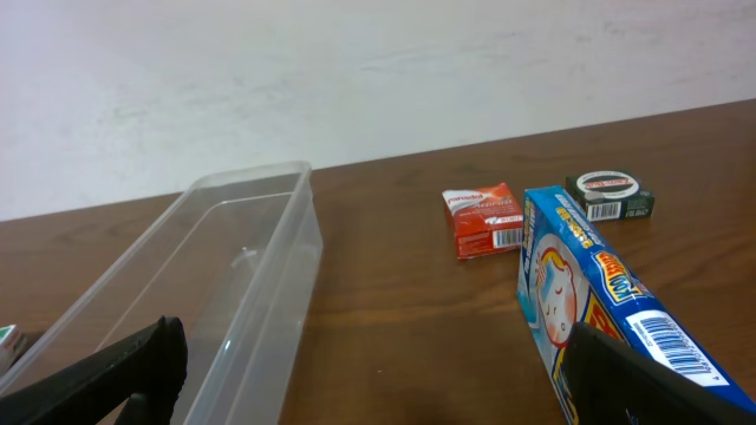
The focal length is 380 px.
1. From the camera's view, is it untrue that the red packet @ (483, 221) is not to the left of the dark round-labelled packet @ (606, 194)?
yes
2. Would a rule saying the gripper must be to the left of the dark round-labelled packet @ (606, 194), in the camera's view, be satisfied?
yes
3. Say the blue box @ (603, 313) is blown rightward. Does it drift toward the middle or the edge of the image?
the edge
